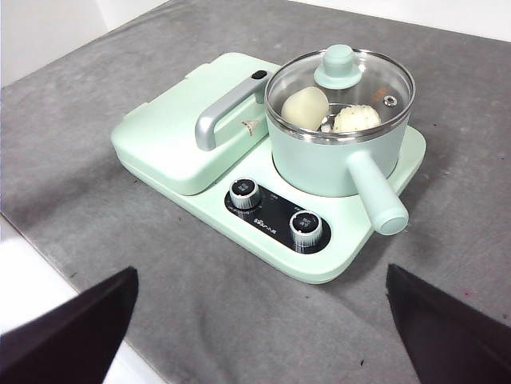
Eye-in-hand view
Please provide the camera-relative position of the pleated round bun as an (x, y, z) triple in centimetres, using the convention x right, y down, z forward. Answer: 10.2, -7.6, 38.6
Find the smooth cream roll in the camera frame (x right, y down, z forward) and report its coordinates in centimetres. Answer: 5.0, -9.7, 41.7
